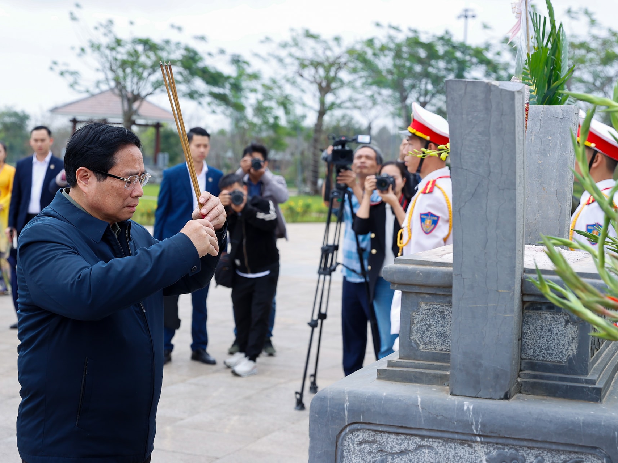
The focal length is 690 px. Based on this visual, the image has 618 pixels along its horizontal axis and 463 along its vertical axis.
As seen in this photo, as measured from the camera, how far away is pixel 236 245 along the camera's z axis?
199 inches

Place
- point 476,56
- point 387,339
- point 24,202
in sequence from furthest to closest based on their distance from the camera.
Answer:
point 476,56 > point 24,202 > point 387,339

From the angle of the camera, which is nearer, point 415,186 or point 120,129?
point 120,129

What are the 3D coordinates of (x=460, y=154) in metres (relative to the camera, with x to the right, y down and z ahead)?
(0.37, -0.19, 1.68)

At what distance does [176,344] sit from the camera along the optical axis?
5922mm

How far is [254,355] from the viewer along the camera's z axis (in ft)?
16.5

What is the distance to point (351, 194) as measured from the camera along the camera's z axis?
15.2ft

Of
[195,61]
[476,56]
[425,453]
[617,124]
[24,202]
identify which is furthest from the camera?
[476,56]

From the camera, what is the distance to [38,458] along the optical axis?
1.81m

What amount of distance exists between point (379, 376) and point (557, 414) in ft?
1.52

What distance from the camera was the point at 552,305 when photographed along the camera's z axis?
1731 millimetres

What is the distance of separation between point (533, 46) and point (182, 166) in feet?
11.9

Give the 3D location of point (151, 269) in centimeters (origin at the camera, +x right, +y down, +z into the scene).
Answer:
(-40, 10, 175)

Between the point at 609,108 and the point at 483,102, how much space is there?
63cm

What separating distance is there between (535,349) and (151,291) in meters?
0.99

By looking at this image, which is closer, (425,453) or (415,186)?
(425,453)

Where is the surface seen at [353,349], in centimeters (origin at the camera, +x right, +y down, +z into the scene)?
(29, 76, 446)

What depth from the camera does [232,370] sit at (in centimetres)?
503

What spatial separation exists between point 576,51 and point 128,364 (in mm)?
25838

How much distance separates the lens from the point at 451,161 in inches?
66.6

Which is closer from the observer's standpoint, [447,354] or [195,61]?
[447,354]

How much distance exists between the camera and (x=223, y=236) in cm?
232

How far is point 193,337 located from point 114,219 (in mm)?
3488
